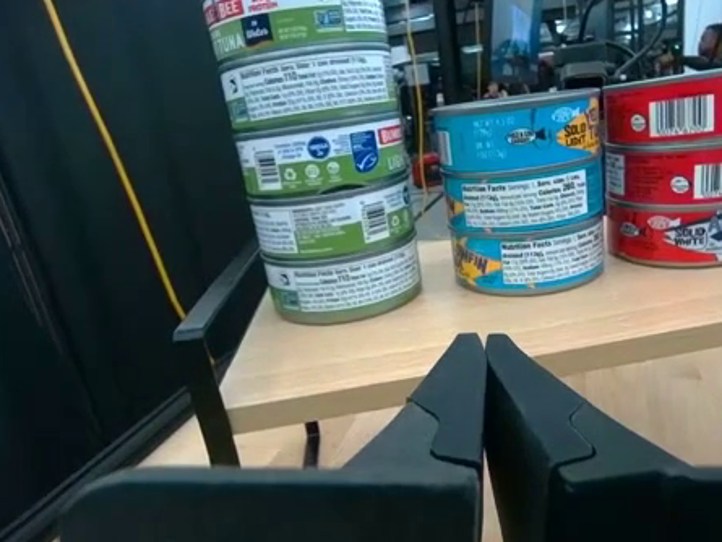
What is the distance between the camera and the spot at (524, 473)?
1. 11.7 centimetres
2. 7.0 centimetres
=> 2
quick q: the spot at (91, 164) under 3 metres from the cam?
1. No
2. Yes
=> 2
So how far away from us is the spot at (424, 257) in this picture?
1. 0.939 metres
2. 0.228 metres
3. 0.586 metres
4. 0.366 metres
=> 4
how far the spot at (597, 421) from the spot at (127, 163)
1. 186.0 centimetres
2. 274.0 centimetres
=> 1
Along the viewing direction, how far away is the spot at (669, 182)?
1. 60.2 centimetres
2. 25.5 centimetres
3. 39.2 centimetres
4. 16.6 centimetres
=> 2
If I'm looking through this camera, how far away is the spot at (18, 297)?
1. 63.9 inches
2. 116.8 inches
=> 1
